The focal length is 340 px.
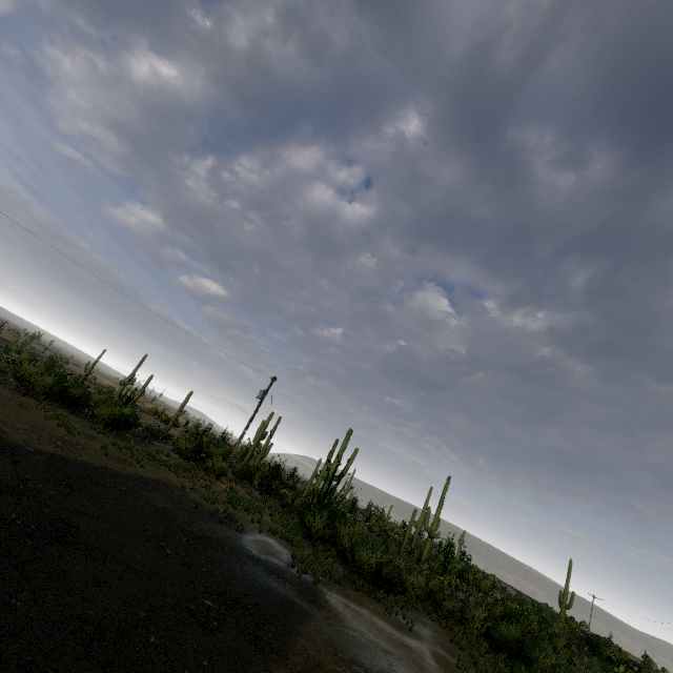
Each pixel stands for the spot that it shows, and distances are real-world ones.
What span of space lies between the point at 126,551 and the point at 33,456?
496 cm

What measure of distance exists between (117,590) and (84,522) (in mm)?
2582

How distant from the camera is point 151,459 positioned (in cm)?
1791

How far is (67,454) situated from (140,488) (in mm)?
2671

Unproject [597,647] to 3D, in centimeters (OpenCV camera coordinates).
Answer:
(2618, 3114, 3372)

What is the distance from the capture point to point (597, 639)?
1340 inches

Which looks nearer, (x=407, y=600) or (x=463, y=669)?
(x=463, y=669)

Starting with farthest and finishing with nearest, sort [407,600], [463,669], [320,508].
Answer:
[320,508] → [407,600] → [463,669]

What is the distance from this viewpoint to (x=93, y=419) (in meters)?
20.9

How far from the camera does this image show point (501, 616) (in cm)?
2373

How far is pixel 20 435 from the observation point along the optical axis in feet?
36.2

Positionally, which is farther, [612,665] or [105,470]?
[612,665]

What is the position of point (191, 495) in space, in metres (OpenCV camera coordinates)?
(-6.68, 7.36, 15.55)

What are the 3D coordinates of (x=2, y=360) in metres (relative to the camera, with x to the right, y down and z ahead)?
(-35.28, 2.50, 35.56)

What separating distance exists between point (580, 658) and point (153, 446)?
33.8 m

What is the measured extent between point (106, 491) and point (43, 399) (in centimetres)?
1151

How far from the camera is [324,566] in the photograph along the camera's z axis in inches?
572

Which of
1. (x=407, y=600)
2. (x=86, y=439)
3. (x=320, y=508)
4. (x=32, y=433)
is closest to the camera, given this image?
(x=32, y=433)

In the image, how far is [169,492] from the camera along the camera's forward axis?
14.1 metres

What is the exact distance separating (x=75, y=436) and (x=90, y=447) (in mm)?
988

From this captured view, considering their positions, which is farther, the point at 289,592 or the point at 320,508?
the point at 320,508

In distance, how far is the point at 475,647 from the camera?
15109 millimetres

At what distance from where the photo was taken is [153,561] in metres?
7.28
